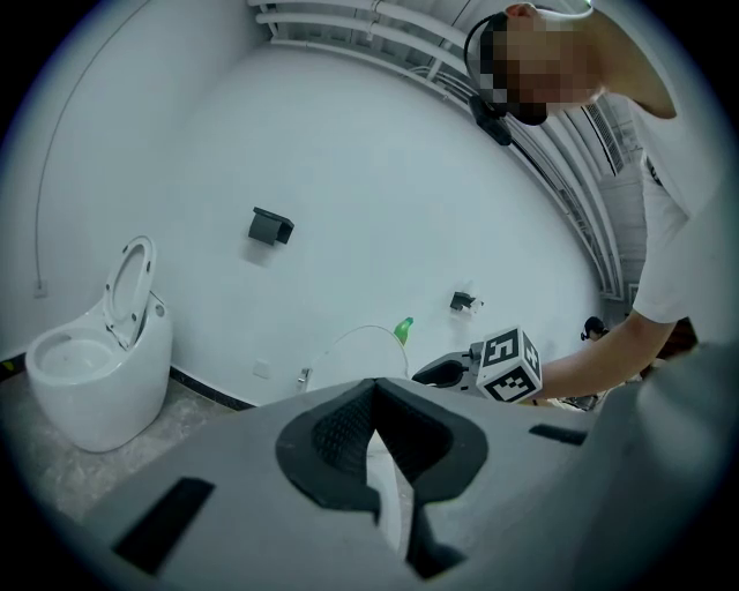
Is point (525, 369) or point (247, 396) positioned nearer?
point (525, 369)

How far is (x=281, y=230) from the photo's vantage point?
0.75 meters

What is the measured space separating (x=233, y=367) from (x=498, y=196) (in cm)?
210.1

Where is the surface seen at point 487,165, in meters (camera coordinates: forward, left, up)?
(1.024, -0.915, 0.999)

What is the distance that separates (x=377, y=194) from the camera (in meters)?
0.86

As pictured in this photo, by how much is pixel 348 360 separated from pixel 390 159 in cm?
106.6

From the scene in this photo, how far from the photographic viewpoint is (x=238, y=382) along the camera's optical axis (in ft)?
2.56

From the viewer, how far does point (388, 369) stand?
58.6 centimetres

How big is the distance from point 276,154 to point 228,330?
98.2 centimetres

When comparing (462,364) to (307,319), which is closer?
(462,364)

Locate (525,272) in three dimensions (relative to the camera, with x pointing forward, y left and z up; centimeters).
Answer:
(118.1, -131.3, 17.2)

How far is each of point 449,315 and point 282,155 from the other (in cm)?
134.4

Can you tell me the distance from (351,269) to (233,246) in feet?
2.03

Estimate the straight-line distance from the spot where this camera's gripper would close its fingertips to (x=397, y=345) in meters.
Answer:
0.53

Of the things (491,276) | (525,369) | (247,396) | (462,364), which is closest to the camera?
(525,369)

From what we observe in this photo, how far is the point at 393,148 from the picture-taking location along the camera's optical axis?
2.817 ft

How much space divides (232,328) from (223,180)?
80.3 centimetres

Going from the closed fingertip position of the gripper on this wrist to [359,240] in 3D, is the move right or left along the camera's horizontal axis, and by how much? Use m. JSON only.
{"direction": "left", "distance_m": 0.063}

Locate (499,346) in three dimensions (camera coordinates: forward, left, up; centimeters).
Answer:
(19.6, -17.2, -7.2)

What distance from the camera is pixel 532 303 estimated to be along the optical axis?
48.75 inches

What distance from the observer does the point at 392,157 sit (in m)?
0.86

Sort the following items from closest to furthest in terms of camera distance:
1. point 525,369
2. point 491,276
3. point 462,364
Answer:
point 525,369 < point 462,364 < point 491,276

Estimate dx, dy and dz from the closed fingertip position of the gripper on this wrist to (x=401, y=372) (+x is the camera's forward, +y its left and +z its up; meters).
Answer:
(0.486, -0.104, -0.235)

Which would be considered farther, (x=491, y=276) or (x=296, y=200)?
(x=491, y=276)

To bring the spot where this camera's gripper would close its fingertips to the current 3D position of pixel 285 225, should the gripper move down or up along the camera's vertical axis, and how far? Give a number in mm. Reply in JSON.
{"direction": "up", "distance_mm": 365}

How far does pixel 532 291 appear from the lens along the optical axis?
4.020ft

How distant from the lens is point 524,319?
1224 mm
